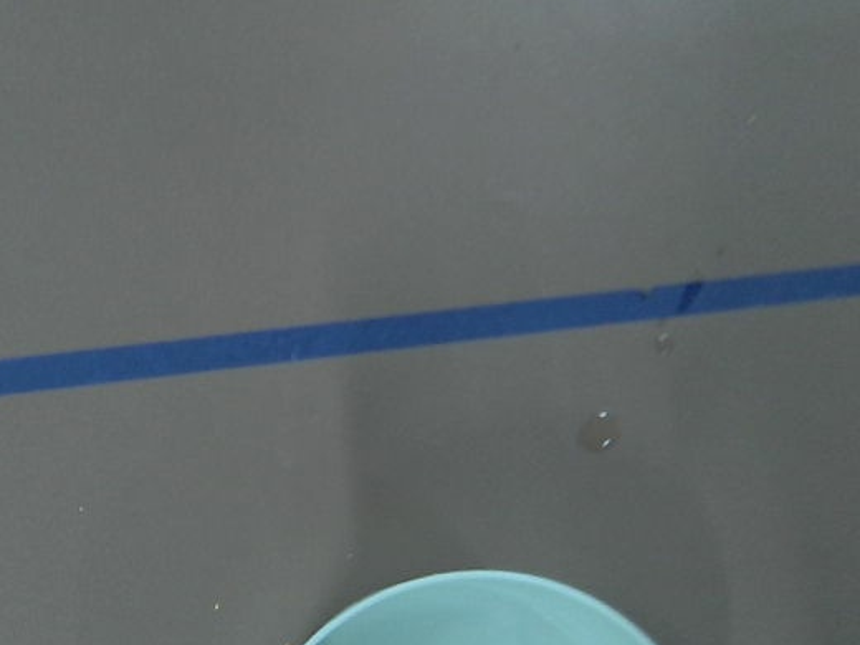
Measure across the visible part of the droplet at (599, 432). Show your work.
True size ≈ 1.4 cm
Edge pixels: (585, 447), (616, 417)
Apparent size = sqrt((616 - 585)^2 + (447 - 417)^2) = 43 px
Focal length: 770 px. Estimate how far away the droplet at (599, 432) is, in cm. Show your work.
Depth = focal length * true size / apparent size = 770 * 1.4 / 43 = 25.1 cm
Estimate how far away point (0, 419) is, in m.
0.24
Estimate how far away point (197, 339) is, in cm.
24.2
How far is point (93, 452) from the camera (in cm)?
23.9
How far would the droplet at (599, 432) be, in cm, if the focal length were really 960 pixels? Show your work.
Depth = focal length * true size / apparent size = 960 * 1.4 / 43 = 31.3 cm
